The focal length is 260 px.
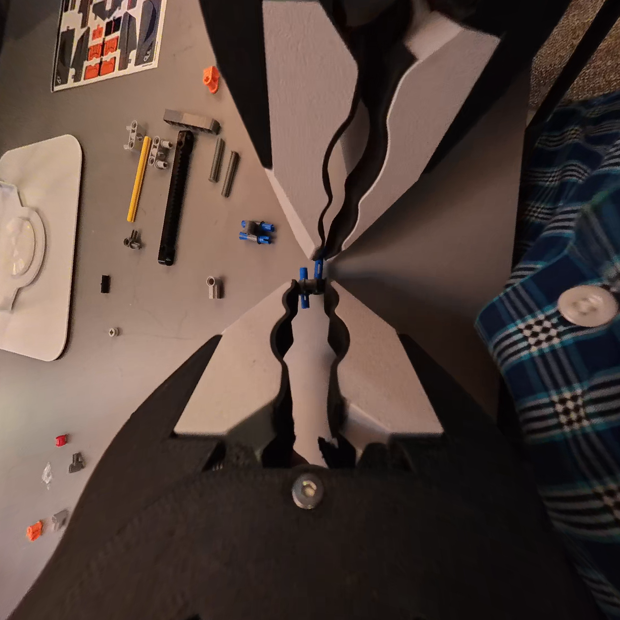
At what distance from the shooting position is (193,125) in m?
0.193

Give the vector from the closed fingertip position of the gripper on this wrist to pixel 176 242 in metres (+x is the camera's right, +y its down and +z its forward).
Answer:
(-0.106, -0.038, 0.054)

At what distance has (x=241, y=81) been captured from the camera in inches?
2.72

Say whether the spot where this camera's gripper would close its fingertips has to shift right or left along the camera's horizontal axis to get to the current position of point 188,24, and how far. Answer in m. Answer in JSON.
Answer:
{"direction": "left", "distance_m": 0.097}

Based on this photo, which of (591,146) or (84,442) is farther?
(84,442)

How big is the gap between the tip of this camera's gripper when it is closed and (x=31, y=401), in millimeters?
337

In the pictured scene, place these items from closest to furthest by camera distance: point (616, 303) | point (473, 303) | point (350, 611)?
point (350, 611) < point (616, 303) < point (473, 303)

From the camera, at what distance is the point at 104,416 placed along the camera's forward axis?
23.0 cm

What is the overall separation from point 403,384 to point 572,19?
1153 mm

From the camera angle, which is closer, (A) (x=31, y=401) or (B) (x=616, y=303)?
(B) (x=616, y=303)

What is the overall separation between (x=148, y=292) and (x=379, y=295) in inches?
7.36

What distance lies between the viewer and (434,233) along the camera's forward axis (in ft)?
0.454

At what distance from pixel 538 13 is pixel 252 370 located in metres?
0.121

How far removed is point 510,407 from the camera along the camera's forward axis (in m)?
0.127

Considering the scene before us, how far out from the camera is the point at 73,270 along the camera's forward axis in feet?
0.833

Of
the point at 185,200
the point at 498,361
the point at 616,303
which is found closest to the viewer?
the point at 616,303

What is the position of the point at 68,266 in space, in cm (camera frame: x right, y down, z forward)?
(-23.3, -4.2, 25.1)

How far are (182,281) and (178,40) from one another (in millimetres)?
197

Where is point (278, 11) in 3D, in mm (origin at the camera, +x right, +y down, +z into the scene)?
(-7, -68, 59)

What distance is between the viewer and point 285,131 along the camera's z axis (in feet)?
0.266

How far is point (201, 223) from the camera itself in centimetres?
19.7

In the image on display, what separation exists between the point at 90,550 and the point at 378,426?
0.060 meters

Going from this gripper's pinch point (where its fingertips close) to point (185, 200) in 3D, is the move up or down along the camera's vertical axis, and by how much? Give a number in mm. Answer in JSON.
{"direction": "up", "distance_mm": 71}

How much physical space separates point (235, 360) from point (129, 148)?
0.797 ft

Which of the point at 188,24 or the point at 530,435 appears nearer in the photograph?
the point at 530,435

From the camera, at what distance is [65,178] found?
25.7cm

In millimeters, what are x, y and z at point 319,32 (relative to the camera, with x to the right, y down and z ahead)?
(2, -67, 63)
